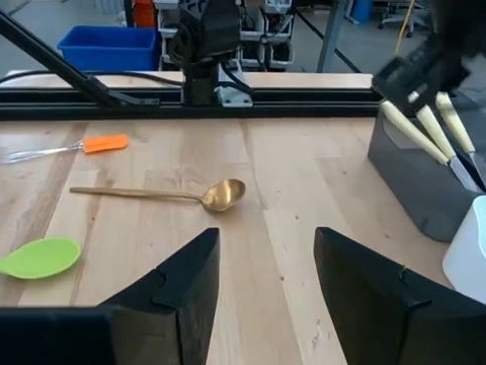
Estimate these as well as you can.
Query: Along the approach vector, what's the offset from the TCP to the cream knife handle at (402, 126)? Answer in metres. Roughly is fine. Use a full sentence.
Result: The forward offset of the cream knife handle at (402, 126) from the gripper's fingertips along the approach axis is 0.33 metres.
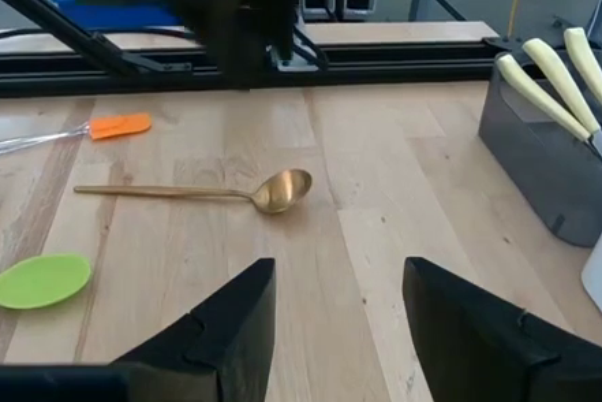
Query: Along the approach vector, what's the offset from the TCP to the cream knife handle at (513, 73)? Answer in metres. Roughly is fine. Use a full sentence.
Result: The forward offset of the cream knife handle at (513, 73) from the gripper's fingertips along the approach axis is 0.34 metres.
